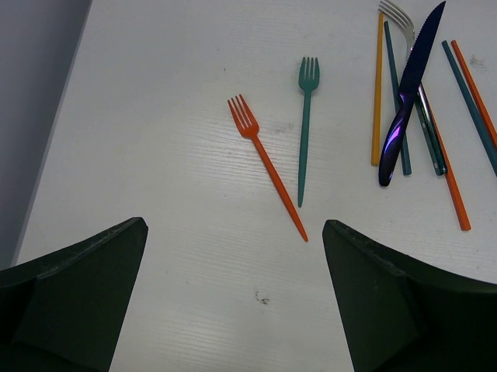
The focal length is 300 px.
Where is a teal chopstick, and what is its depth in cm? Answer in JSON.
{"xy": [485, 139], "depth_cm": 31.8}
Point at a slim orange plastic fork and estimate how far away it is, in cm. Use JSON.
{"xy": [247, 125], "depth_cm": 34.1}
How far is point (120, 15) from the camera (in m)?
0.385
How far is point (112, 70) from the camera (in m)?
0.372
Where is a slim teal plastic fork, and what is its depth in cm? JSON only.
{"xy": [309, 67], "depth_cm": 34.2}
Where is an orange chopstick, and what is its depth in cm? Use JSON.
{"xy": [477, 97], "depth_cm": 32.7}
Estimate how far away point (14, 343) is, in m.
0.067
